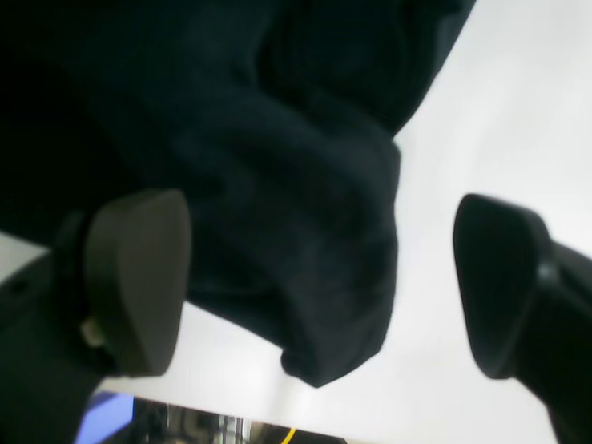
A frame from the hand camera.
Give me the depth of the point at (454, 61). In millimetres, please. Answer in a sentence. In camera coordinates, the point at (454, 61) has a depth of 202 mm.
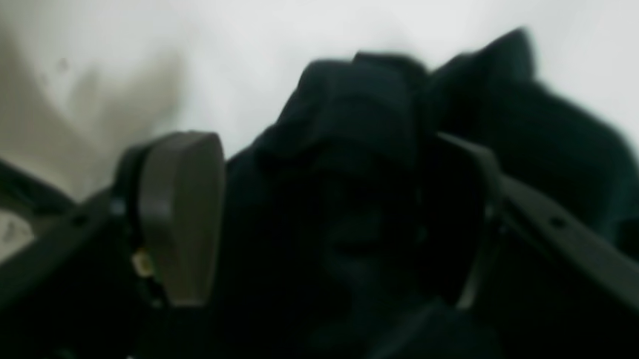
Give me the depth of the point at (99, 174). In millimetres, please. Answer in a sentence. In camera coordinates, the point at (99, 174) has a depth of 292 mm.
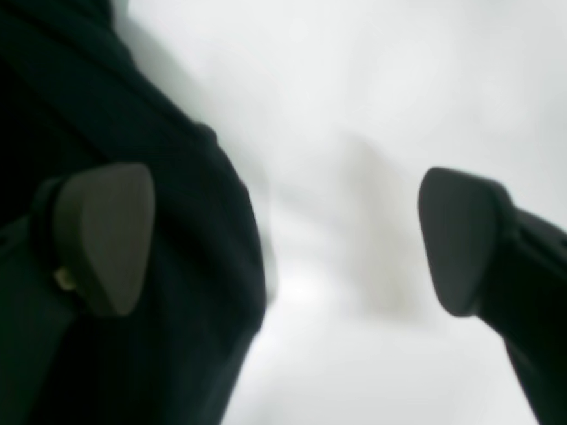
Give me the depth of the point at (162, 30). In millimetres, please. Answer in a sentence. In camera coordinates, the point at (162, 30) has a depth of 163 mm.
